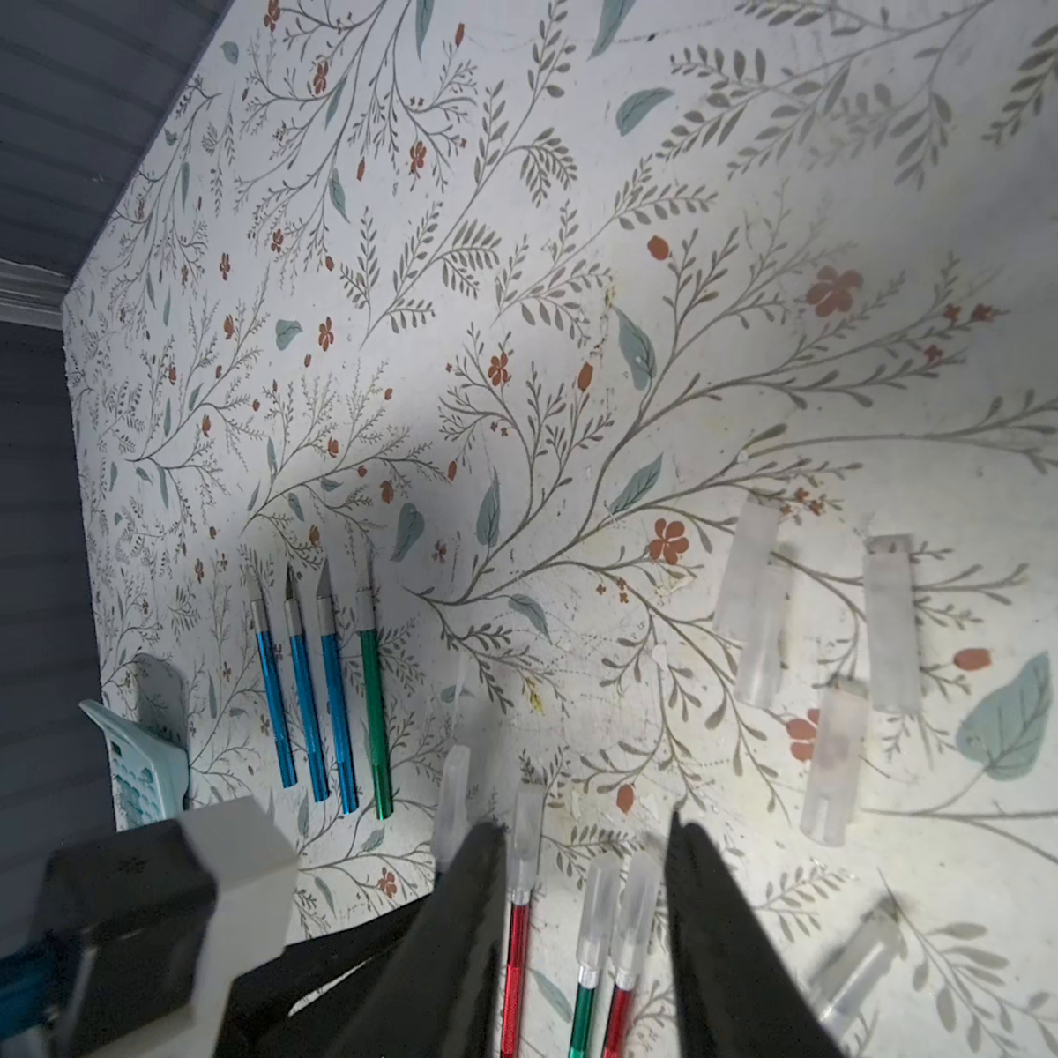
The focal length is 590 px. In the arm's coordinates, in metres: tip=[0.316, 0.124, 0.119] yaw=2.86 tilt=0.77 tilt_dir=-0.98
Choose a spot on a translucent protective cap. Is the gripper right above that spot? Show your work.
Translucent protective cap: pixel (633, 927)
Where the gripper would land: (809, 696)
Gap right in the image ≈ -0.066 m
Gap up in the image ≈ -0.094 m
Image right, in the arm's axes = (cos(yaw), sin(yaw)) = (cos(2.86), sin(2.86)) = (-0.961, 0.278)
Image up, in the arm's axes = (-sin(yaw), cos(yaw)) = (-0.278, -0.961)
Move = gap right · image right + gap up · image up = -0.066 · (-0.961, 0.278) + (-0.094) · (-0.278, -0.961) = (0.090, 0.072) m
New position = tip + move = (0.316, 0.124) + (0.090, 0.072) = (0.406, 0.196) m
Length of the move = √(0.090² + 0.072²) = 0.115 m
Lined up (within 0.02 m)? 0.115 ≥ 0.02, so no
